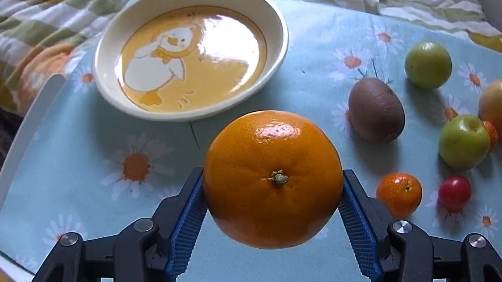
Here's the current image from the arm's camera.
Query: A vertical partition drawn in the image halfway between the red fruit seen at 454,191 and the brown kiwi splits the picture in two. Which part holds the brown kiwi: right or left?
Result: Left.
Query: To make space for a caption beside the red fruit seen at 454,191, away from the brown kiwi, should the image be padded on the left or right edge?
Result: Right.
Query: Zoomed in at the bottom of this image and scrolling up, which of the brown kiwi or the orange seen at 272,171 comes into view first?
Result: The orange.
